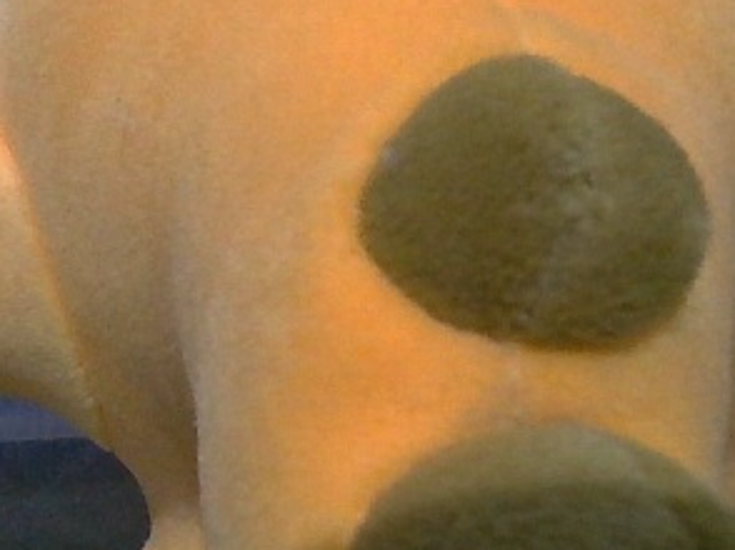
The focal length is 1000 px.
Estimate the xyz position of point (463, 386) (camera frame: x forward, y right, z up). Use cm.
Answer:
(6.3, 0.6, -0.7)

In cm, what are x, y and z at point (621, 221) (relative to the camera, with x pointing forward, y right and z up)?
(6.1, 1.5, 0.3)

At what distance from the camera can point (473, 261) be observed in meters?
0.06

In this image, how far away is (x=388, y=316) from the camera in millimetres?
64

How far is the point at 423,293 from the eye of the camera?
0.208ft

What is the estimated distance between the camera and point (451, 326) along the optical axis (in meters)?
0.06

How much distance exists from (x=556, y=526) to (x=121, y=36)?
0.07 m

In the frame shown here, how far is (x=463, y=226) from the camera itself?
0.204 feet

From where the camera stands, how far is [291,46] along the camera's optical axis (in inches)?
3.15

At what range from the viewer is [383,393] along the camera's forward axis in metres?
0.06

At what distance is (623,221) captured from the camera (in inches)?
2.39

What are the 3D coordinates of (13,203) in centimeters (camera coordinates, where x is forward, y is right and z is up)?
(10.9, -3.9, 0.8)

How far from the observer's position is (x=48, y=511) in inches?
8.90
